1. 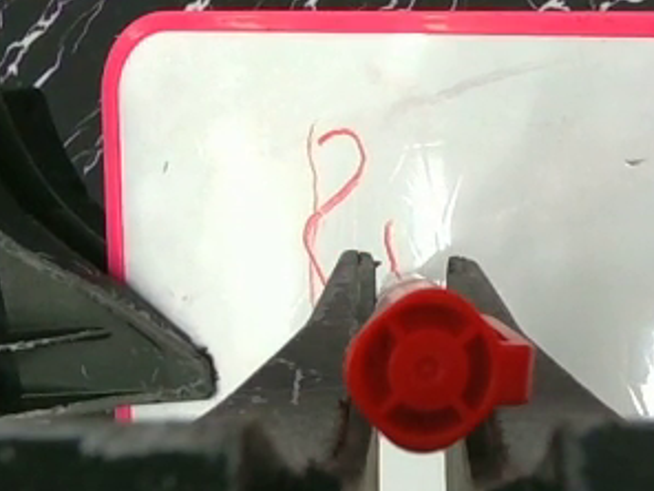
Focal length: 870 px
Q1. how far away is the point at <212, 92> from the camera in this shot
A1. 254 millimetres

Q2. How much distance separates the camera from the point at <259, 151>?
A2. 249 millimetres

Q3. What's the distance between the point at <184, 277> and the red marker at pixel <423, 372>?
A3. 195 millimetres

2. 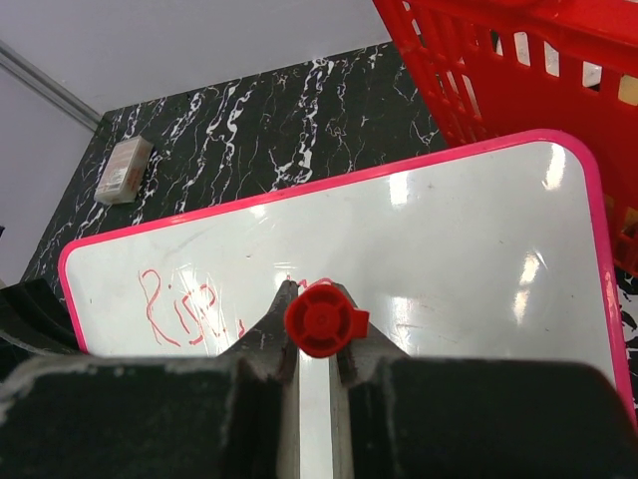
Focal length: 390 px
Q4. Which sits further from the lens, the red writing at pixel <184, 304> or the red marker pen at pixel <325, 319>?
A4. the red writing

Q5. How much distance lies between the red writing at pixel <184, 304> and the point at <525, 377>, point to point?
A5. 253 millimetres

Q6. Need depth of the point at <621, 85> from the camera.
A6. 156 millimetres

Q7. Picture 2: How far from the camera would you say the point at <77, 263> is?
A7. 287 millimetres

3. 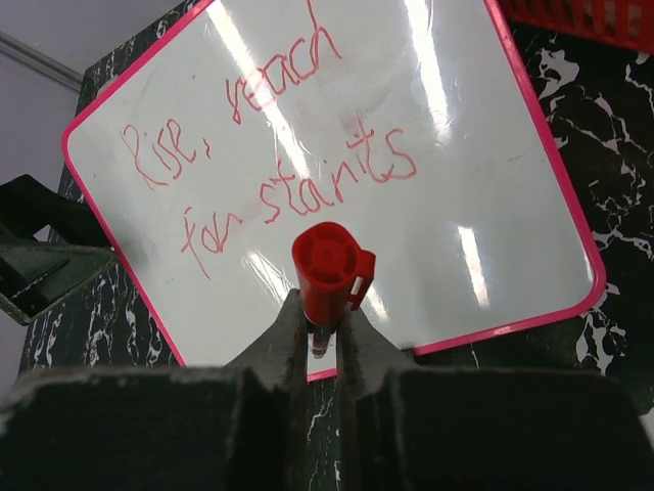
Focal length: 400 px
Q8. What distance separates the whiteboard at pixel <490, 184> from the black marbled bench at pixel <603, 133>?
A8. 113 millimetres

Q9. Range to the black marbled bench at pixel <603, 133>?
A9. 273 millimetres

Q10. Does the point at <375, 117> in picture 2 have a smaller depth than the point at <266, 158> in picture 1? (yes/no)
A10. no

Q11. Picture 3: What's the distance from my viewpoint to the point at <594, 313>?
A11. 254 millimetres

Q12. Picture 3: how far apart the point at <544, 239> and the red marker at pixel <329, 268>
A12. 191 millimetres

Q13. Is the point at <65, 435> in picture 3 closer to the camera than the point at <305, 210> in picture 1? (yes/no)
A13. yes

